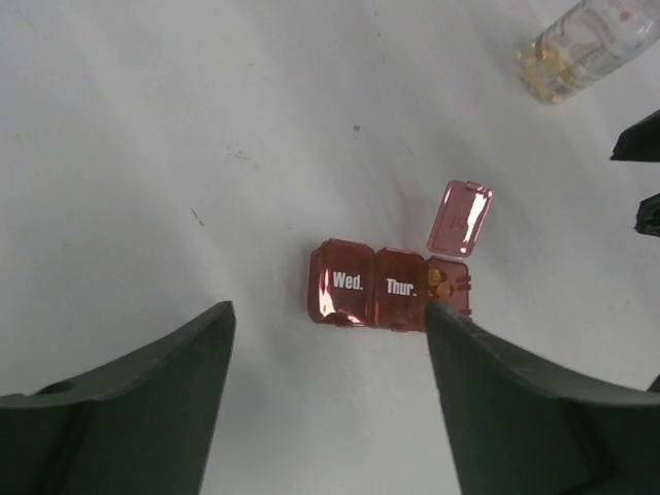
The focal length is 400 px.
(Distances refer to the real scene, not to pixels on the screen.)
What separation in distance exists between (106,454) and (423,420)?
17.9 centimetres

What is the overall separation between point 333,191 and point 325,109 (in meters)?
0.049

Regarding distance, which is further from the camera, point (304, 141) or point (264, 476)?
point (304, 141)

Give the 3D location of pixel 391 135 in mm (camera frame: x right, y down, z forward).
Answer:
(35, -69, 242)

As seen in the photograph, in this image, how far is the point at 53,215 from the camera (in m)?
0.168

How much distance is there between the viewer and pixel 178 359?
0.305 ft

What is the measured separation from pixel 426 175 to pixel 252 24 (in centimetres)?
13.1

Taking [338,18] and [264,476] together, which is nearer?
[264,476]

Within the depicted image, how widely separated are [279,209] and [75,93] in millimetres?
106

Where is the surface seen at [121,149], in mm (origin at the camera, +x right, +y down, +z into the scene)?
(-97, -47, 183)

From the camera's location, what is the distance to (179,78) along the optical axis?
0.200 meters

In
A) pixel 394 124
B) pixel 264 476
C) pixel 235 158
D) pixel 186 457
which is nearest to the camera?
pixel 186 457

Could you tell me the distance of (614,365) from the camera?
0.900 feet

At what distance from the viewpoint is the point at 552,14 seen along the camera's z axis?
32.7 cm

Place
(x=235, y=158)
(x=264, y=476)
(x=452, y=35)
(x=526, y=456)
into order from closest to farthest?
(x=526, y=456) < (x=264, y=476) < (x=235, y=158) < (x=452, y=35)

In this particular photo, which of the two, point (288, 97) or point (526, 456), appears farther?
point (288, 97)

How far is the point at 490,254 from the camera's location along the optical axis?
25.2 centimetres

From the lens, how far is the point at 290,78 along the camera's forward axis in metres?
0.223

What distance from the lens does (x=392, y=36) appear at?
258 mm

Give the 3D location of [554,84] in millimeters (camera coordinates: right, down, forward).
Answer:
(156, -118, 281)

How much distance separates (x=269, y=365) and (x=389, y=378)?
64 mm

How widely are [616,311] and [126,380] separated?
12.61 inches

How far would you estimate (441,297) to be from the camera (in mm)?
206
